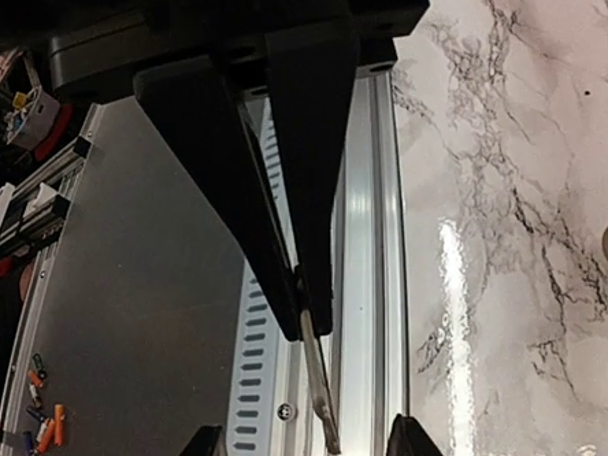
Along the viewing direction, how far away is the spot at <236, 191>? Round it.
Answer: About 11 centimeters.
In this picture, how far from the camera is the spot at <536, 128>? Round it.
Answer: About 25 centimeters.
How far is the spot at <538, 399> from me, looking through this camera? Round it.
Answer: About 19 centimeters.
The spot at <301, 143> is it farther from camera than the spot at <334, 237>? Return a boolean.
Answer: False
